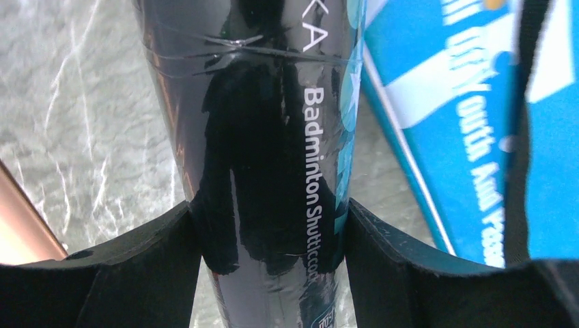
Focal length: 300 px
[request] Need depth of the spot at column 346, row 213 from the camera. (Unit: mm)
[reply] ~120 millimeters
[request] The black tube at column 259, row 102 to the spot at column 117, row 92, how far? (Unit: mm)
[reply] ~135 millimeters
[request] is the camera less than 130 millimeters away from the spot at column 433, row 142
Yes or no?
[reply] no
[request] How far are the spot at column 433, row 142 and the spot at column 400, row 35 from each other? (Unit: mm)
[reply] ~65 millimeters
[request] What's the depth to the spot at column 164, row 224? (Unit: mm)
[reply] ~100 millimeters
